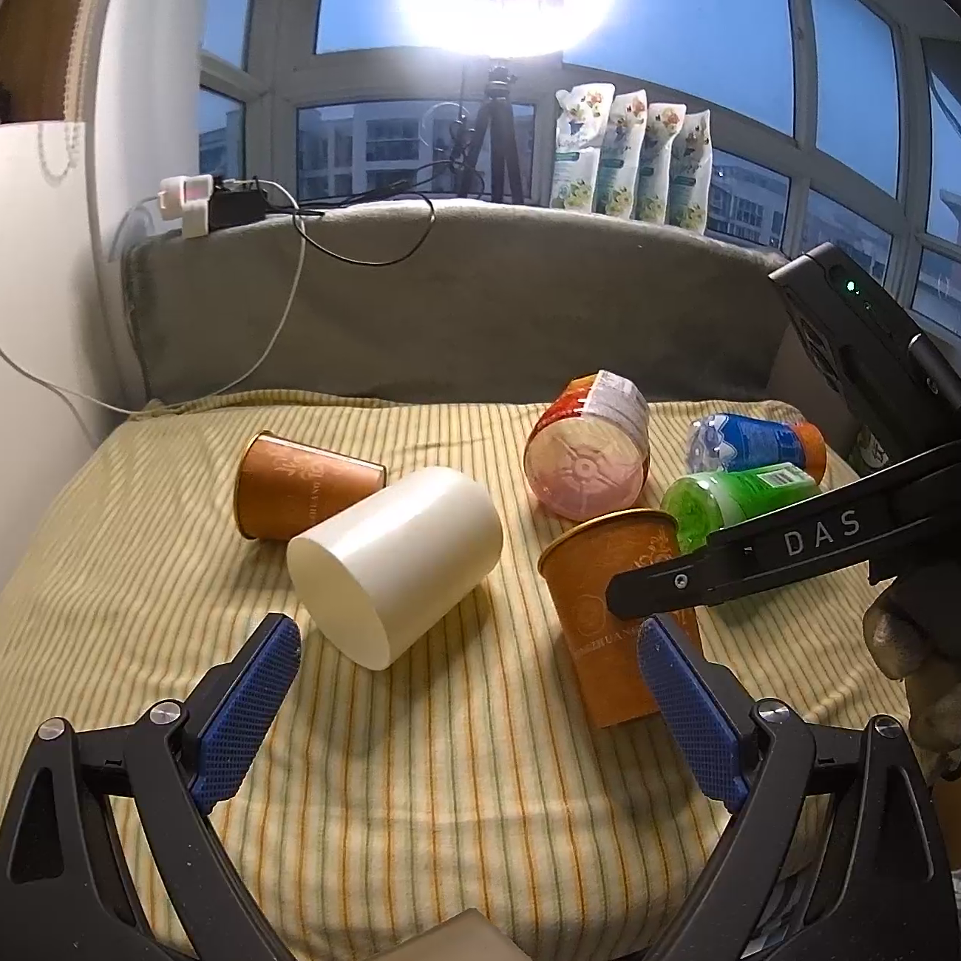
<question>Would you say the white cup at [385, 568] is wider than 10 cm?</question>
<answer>no</answer>
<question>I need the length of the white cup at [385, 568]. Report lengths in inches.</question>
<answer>I'd guess 4.2 in.</answer>
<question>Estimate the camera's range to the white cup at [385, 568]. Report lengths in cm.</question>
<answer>Maybe 18.0 cm.</answer>
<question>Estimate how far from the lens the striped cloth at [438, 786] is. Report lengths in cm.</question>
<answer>Maybe 16.2 cm.</answer>
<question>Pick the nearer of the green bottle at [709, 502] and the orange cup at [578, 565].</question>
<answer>Looks like the orange cup.</answer>
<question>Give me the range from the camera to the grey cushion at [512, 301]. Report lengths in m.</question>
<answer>0.439 m from the camera.</answer>
